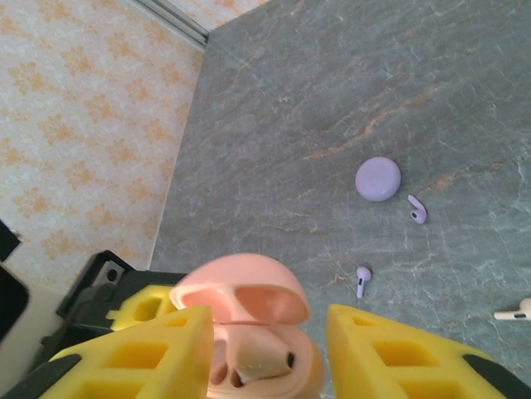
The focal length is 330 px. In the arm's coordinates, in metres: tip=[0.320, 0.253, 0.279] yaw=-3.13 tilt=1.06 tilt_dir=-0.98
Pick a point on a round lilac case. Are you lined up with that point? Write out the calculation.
Round lilac case: pixel (377, 179)
Going straight down, the gripper lands at: (277, 319)
Error right in the picture ≈ -0.067 m, after correcting for the viewing angle (in raw pixels, the point is right of the landing spot)
Error up in the picture ≈ 0.143 m
Picture right, in the arm's axes = (cos(yaw), sin(yaw)) = (cos(-3.13), sin(-3.13)) = (-1.000, -0.012)
Picture up, in the arm's axes = (-sin(yaw), cos(yaw)) = (0.012, -1.000)
Move = error right × picture right + error up × picture up = -0.067 × (-1.000, -0.012) + 0.143 × (0.012, -1.000) = (0.069, -0.142) m
Target = tip + move = (0.320, 0.253) + (0.069, -0.142) = (0.389, 0.111) m
Length of the move = √(0.069² + (-0.142)²) = 0.158 m
Lined up (within 0.02 m)? 0.158 ≥ 0.02, so no
